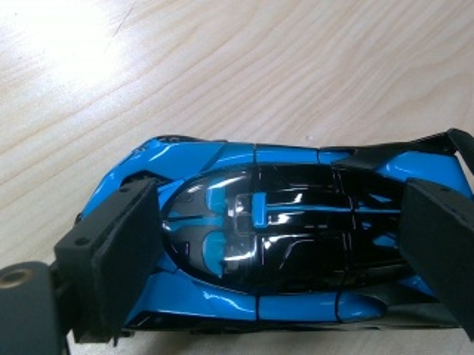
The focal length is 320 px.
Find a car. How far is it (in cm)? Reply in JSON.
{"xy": [282, 261], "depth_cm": 9.4}
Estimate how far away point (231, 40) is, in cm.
18.4
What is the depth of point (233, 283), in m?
0.096
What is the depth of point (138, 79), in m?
0.164
